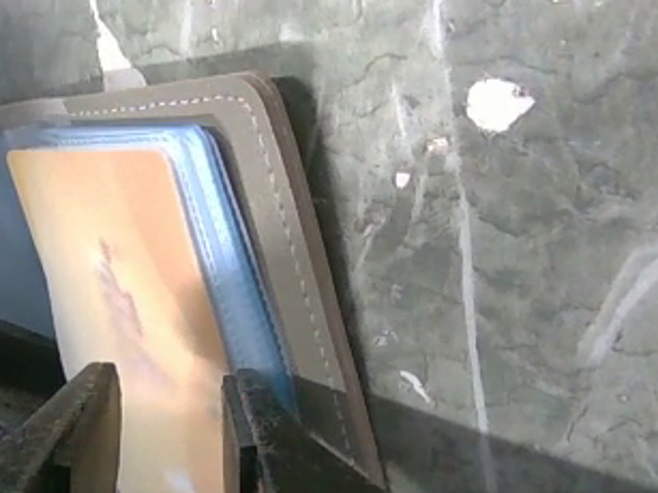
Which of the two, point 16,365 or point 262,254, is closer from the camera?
point 262,254

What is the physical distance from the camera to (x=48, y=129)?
16.2cm

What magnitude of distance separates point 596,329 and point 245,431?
4.5 cm

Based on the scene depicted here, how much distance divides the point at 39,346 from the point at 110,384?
5.7cm

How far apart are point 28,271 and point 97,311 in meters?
0.04

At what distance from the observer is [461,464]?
0.425ft

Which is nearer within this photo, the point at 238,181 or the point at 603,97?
the point at 603,97

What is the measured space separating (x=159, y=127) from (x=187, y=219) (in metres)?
0.02

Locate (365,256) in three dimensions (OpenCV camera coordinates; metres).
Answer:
(0.005, 0.002, 0.128)

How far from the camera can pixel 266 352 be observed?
14.0 centimetres

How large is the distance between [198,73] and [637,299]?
7.6 centimetres

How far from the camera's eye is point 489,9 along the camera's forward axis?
0.327 ft

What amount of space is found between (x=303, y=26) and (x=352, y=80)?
11 millimetres

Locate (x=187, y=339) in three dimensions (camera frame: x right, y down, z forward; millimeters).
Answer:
(-26, 17, 153)

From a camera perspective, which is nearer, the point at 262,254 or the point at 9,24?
the point at 262,254

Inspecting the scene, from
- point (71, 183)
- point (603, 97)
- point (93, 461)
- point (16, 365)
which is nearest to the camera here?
point (603, 97)

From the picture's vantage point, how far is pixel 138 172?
0.468ft

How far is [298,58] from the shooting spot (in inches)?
4.82

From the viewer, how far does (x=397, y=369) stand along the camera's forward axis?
0.13 m

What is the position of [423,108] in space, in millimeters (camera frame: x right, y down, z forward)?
(12, -17, 111)

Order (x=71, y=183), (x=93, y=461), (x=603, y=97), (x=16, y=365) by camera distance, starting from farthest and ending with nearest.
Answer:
(x=16, y=365) → (x=71, y=183) → (x=93, y=461) → (x=603, y=97)

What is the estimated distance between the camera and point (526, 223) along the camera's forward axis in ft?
0.35

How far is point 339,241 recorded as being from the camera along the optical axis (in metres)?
0.13
